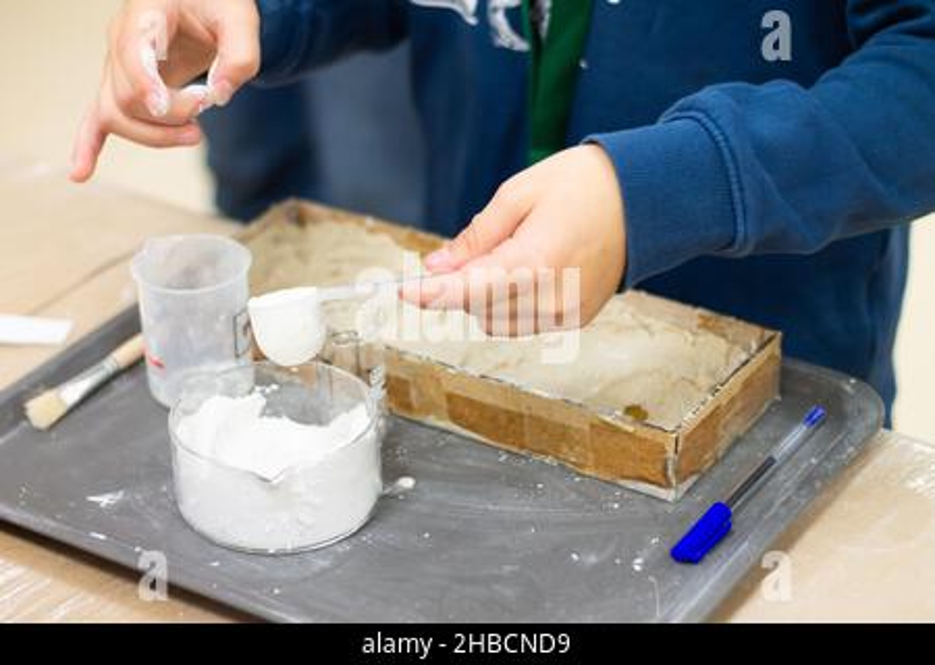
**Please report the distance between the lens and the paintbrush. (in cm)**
Roughly 122.4 cm from the viewpoint.

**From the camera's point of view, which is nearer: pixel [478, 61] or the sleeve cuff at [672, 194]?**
I'd say the sleeve cuff at [672, 194].

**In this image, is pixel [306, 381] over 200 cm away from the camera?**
No.

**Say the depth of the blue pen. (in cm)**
The camera is 113.5 cm from the blue pen.

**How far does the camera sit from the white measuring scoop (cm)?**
113.4 cm.

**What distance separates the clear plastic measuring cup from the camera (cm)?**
Looks like 120.8 cm.

